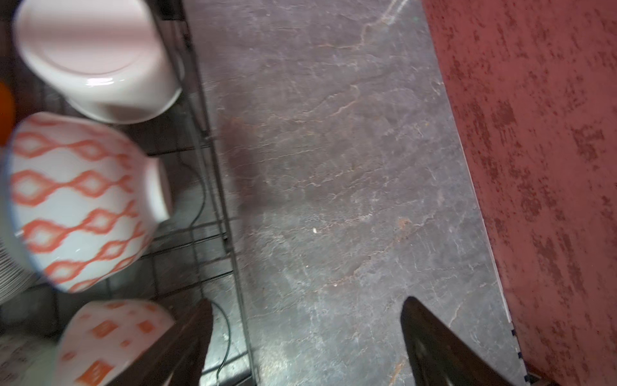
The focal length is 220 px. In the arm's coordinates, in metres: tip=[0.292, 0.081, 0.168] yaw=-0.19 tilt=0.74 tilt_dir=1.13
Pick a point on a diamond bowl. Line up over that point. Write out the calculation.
Diamond bowl: at (76, 200)
Where the gripper would land: (275, 273)
Error right in the image: about -0.121 m
Error up in the image: about 0.048 m
Image right, in the arm's axes = (cos(yaw), sin(yaw)) = (cos(-0.19), sin(-0.19)) = (0.982, -0.189)
Image up, in the arm's axes = (-sin(yaw), cos(yaw)) = (0.189, 0.982)
Move = error right * image right + error up * image up = -0.121 * (0.982, -0.189) + 0.048 * (0.189, 0.982) = (-0.110, 0.070) m
Goal = tip + move = (0.292, 0.081) + (-0.110, 0.070) = (0.182, 0.151) m
Length of the move = sqrt((-0.110)^2 + 0.070^2) = 0.130 m
Lined up before the move (within 0.02 m)? 0.130 >= 0.02, so no
